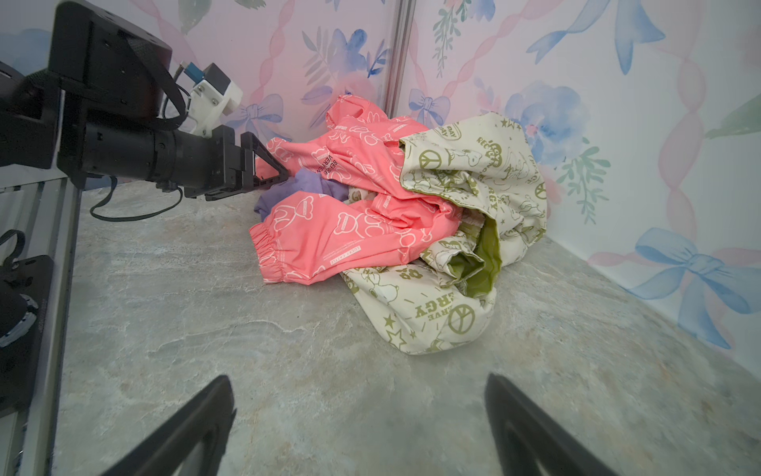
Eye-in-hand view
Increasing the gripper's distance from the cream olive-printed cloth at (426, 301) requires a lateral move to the left.
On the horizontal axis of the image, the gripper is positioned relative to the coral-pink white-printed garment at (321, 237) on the right.
